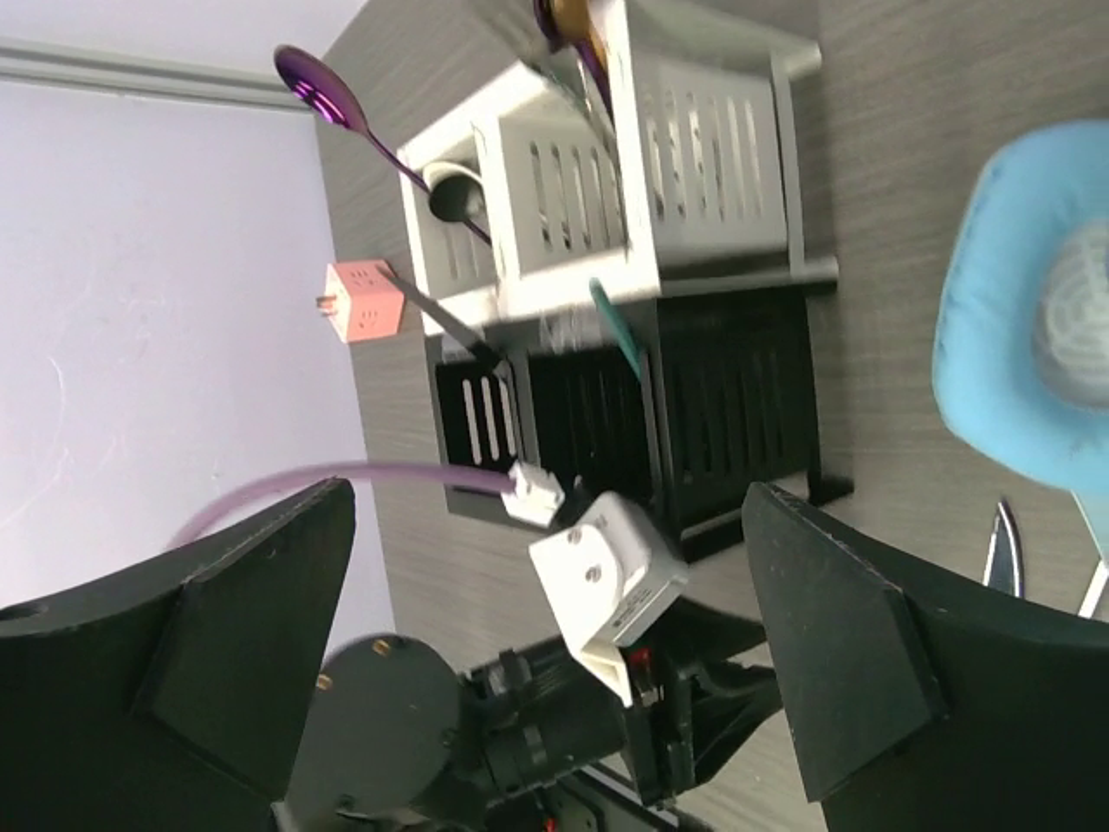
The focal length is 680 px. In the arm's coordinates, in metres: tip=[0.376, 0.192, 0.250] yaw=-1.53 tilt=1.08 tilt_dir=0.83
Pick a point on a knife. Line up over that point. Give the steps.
Knife: pixel (1007, 559)
Where the gripper would land: (983, 393)
Error right in the picture ≈ 0.018 m
Error up in the picture ≈ -0.070 m
Picture right, in the arm's axes = (cos(yaw), sin(yaw)) = (cos(-1.53), sin(-1.53)) = (0.041, -0.999)
Picture up, in the arm's axes = (-sin(yaw), cos(yaw)) = (0.999, 0.041)
Move = error right · picture right + error up · picture up = 0.018 · (0.041, -0.999) + (-0.070) · (0.999, 0.041) = (-0.069, -0.021) m
Goal = tip + move = (0.376, 0.192) + (-0.069, -0.021) = (0.307, 0.171) m
Distance to move = √((-0.069)² + (-0.021)²) = 0.072 m
Lined up to begin with (within 0.02 m)? 0.072 ≥ 0.02, so no
